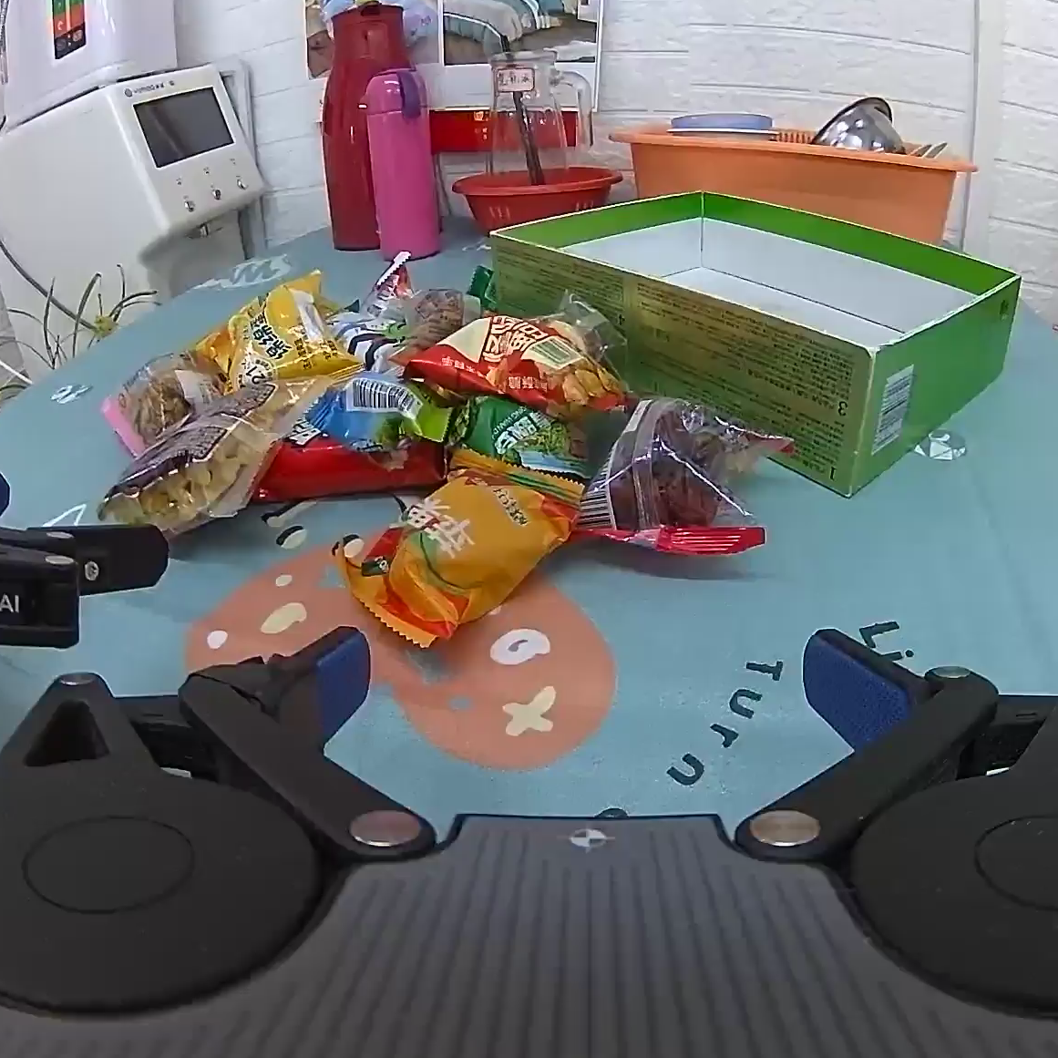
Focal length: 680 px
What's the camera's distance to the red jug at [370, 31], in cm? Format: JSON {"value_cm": 60.0}
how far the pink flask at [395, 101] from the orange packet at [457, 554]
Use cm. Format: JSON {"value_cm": 53.1}
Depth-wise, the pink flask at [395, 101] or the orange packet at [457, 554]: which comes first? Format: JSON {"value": "orange packet"}
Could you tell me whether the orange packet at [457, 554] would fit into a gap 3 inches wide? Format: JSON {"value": true}
